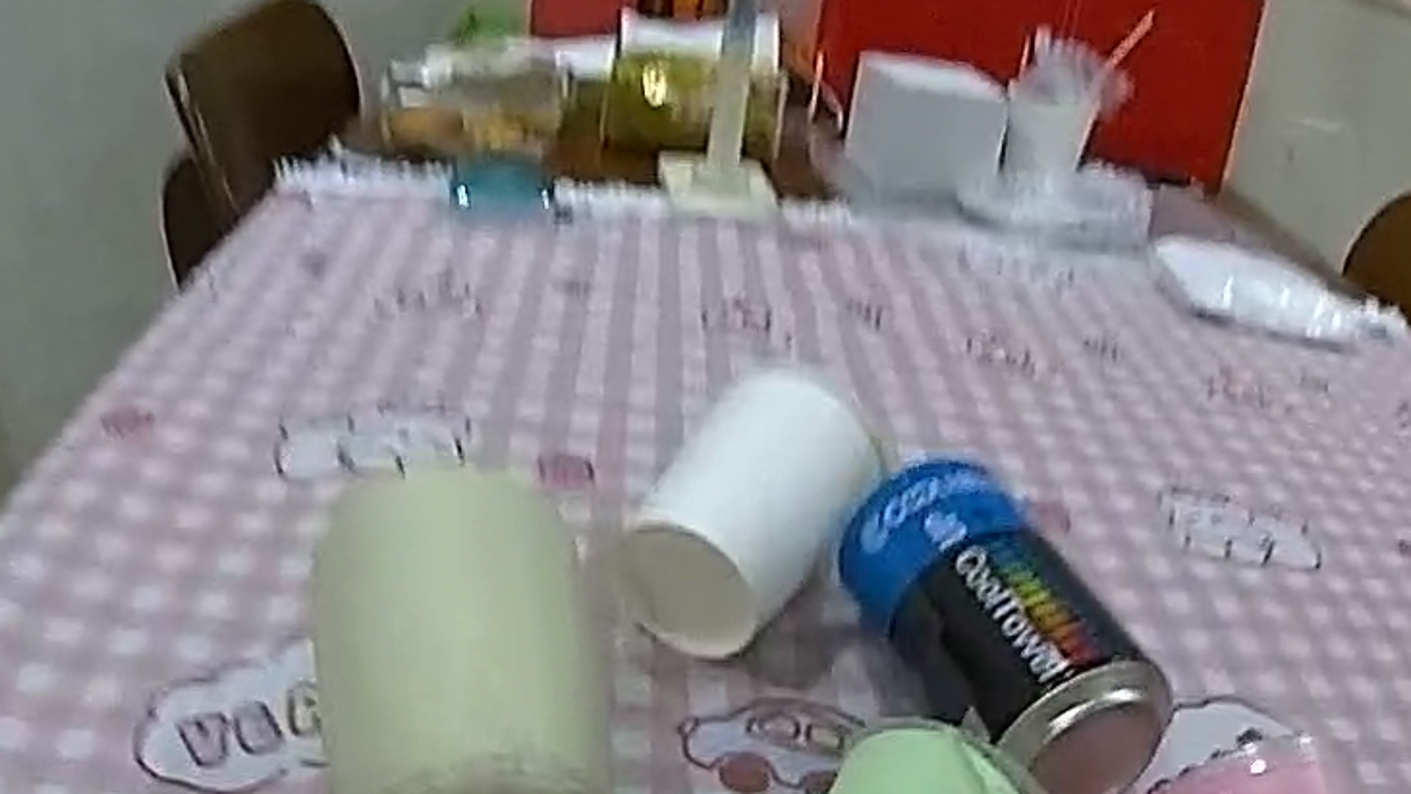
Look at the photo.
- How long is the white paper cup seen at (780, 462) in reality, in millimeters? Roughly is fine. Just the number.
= 104
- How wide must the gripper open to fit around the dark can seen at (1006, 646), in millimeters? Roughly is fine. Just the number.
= 56
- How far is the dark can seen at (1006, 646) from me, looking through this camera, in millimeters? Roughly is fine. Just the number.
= 321
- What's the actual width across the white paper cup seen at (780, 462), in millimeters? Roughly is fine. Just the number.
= 57
